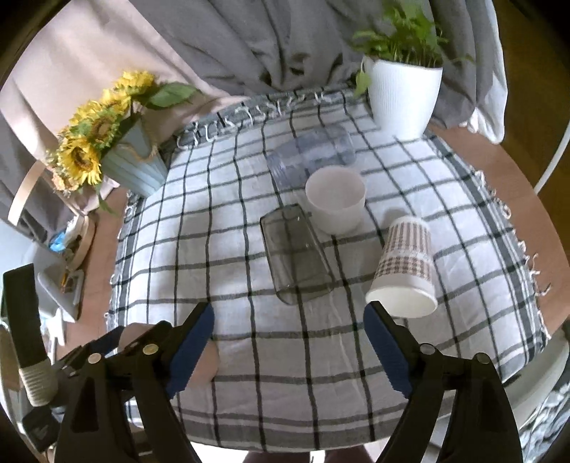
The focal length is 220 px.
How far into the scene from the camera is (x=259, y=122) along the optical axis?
44.0 cm

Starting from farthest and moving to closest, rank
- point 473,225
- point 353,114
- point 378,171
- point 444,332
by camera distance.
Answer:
point 353,114 → point 378,171 → point 473,225 → point 444,332

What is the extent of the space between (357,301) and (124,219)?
20.30 inches

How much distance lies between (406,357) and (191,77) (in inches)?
23.54

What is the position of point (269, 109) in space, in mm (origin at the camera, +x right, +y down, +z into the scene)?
(-42, -303, 426)

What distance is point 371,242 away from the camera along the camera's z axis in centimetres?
25.9

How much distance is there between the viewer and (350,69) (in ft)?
1.22

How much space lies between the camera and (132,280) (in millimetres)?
319

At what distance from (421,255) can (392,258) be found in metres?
0.03

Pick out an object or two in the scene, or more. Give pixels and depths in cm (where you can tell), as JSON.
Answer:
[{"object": "smoky glass", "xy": [296, 255]}, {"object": "clear plastic cup", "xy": [312, 155]}, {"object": "white plant pot", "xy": [404, 94], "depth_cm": 24.7}, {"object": "pink cup", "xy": [207, 363], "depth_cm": 21.0}, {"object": "checked paper cup", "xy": [404, 269], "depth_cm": 17.2}, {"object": "white cup", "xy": [337, 199], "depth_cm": 23.0}]

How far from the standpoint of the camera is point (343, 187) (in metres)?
0.23

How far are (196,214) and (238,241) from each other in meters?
0.11

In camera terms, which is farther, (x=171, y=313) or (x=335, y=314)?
(x=171, y=313)

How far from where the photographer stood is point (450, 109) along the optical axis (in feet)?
0.97

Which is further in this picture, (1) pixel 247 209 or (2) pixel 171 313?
(1) pixel 247 209

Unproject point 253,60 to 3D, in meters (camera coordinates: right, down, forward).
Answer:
(-0.070, -0.375, 0.325)

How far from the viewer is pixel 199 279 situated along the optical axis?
0.952 feet

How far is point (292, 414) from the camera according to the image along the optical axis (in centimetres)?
18.6
